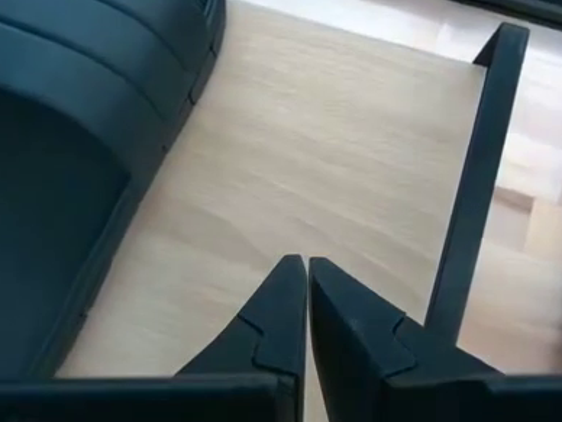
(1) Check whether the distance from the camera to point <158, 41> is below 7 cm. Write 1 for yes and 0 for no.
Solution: 0
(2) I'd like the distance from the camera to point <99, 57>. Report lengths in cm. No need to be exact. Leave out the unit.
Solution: 16
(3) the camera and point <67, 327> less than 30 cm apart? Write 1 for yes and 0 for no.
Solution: 1
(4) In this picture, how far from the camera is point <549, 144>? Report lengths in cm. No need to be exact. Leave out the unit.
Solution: 36
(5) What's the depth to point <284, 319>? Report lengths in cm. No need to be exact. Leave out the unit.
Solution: 7
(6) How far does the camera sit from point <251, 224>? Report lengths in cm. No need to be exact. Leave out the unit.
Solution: 20
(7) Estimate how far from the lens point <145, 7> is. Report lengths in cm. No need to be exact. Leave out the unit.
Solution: 17
